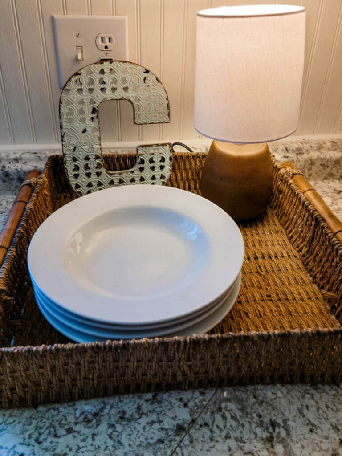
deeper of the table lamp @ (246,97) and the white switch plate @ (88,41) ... The white switch plate.
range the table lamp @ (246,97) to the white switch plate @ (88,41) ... 0.27 meters.
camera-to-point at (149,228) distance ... 0.85 meters.
